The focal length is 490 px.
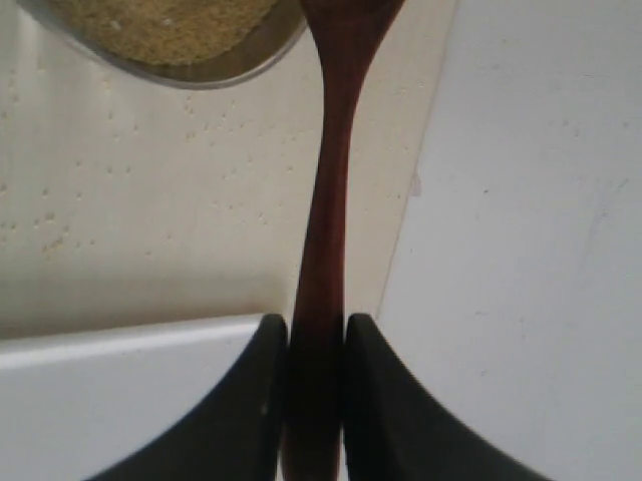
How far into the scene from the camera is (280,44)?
20.5cm

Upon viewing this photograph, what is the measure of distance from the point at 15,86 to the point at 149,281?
0.116m

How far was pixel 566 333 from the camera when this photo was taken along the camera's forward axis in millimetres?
361

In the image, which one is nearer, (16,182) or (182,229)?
(16,182)

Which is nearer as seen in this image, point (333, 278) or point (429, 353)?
point (333, 278)

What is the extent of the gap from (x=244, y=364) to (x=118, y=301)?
0.625 feet

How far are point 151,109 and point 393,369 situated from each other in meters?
0.194

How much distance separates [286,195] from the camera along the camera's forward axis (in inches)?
12.93

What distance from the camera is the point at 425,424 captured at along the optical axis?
7.4 centimetres

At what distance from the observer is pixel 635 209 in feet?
1.086

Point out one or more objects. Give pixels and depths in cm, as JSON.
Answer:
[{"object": "millet", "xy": [161, 25], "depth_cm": 18.6}, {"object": "spoon handle", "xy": [326, 230], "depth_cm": 10.9}]

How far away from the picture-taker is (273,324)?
4.26 inches

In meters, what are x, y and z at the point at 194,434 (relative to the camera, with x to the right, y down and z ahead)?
(-0.017, 0.030, 0.070)

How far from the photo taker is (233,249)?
12.08 inches

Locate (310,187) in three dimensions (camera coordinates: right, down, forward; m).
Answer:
(-0.006, -0.022, 0.343)

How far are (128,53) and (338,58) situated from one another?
3.67 inches

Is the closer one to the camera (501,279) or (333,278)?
(333,278)

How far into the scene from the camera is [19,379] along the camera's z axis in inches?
9.13
